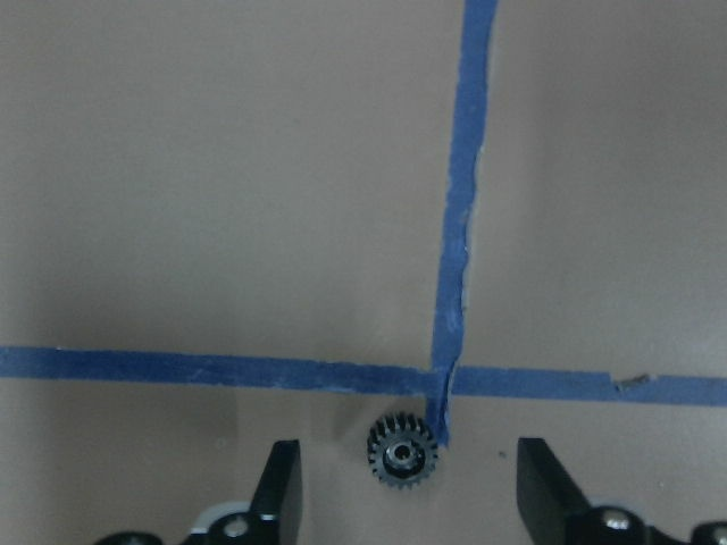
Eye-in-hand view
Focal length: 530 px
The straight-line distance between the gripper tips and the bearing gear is 0.008 m.
